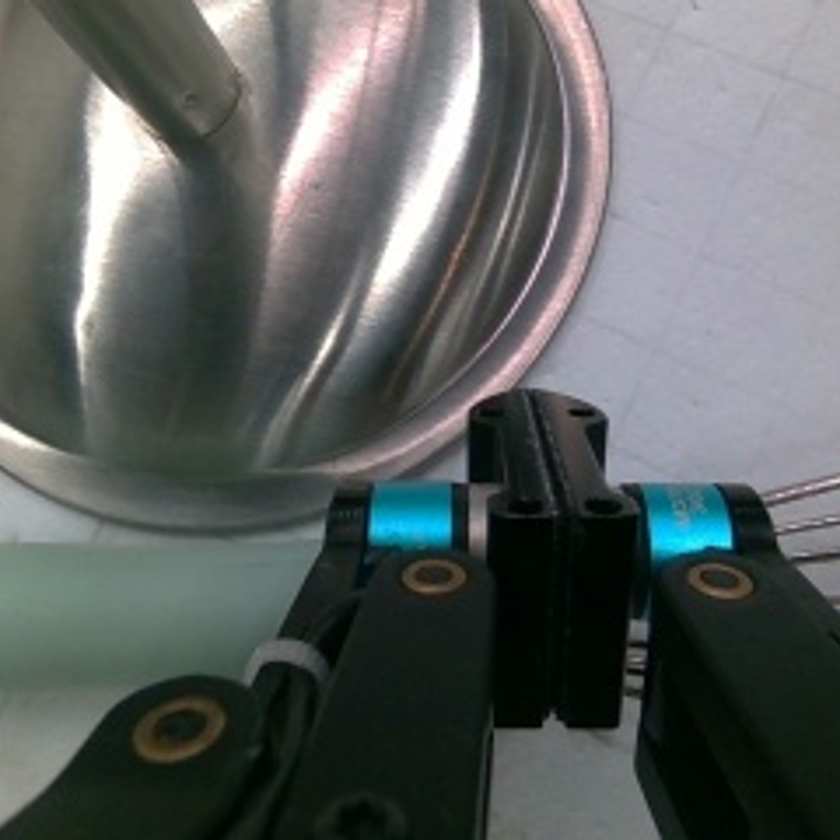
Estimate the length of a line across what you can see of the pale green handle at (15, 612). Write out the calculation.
Real span ≈ 2.5 cm
Endpoints: (15, 543), (16, 686)
Span in the image = √((16 − 15)² + (686 − 543)²) = 143 px
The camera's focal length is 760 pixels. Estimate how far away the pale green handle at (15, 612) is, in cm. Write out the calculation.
Depth = focal length × real span ÷ span in the image = 760 × 2.5 ÷ 143 = 13.3 cm
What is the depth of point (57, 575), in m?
0.135
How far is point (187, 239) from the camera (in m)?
0.140
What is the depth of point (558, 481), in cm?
8.4
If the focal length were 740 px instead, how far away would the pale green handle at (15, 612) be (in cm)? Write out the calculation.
Depth = focal length × real span ÷ span in the image = 740 × 2.5 ÷ 143 = 12.9 cm
